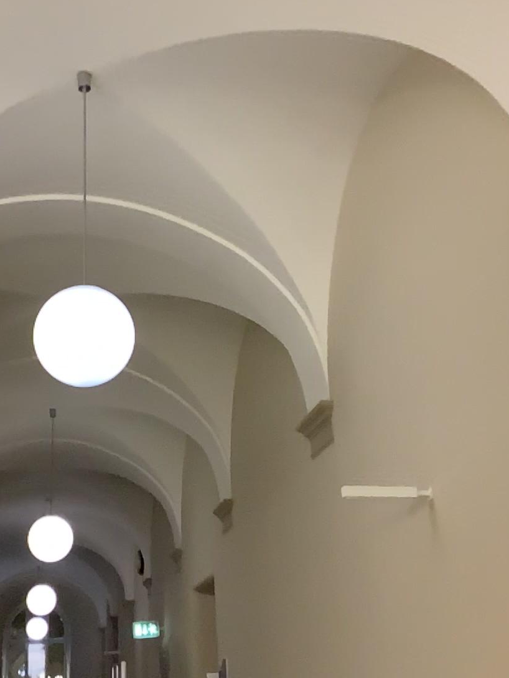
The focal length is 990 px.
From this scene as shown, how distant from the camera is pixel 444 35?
4.16 meters

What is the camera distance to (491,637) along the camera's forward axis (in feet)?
13.8

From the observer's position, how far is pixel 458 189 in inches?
178

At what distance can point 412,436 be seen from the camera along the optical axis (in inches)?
197

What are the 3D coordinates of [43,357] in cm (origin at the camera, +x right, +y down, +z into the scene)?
(-101, 9, 468)

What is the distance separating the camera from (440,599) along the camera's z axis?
4.66 m

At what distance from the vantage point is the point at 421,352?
4.92 m

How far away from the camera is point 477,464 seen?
436cm

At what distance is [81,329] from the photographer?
4.56 meters

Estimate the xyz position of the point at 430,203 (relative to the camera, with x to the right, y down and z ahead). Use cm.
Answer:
(84, -65, 482)

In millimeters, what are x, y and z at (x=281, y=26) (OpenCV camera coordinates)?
(129, -1487, 4701)

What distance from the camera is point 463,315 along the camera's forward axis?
4499 mm
